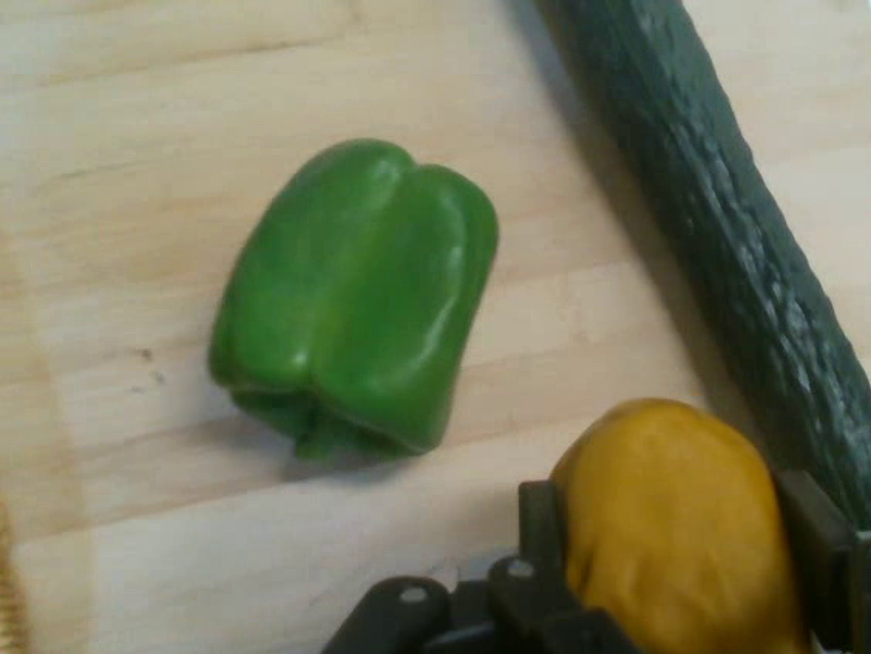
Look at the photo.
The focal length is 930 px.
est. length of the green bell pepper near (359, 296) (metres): 0.089
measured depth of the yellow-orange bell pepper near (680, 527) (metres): 0.166
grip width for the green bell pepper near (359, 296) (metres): 0.062
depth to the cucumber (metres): 0.277
